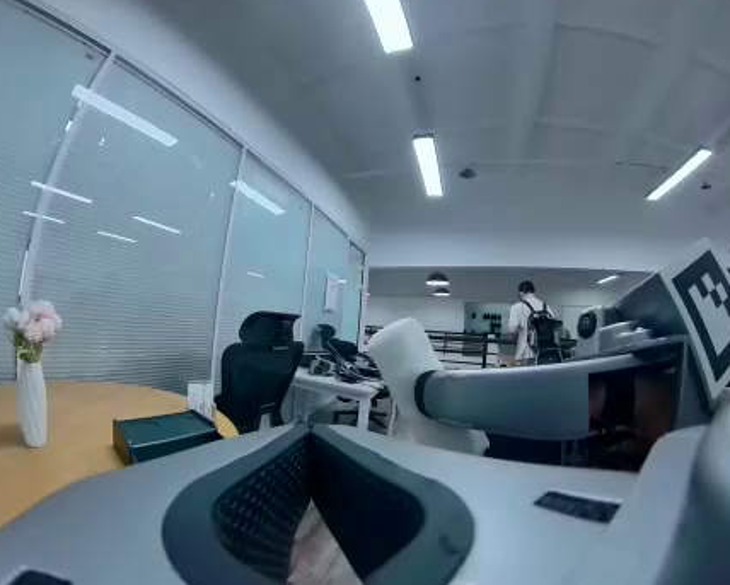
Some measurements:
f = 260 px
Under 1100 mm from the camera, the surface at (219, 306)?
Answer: no
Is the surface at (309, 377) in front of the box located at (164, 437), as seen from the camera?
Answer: no
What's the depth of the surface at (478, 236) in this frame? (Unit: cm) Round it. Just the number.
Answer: 446
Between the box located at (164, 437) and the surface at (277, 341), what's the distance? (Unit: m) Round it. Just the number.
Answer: 0.75
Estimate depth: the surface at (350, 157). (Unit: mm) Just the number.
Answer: 3862
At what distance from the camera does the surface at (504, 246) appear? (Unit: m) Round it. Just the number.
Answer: 4.35
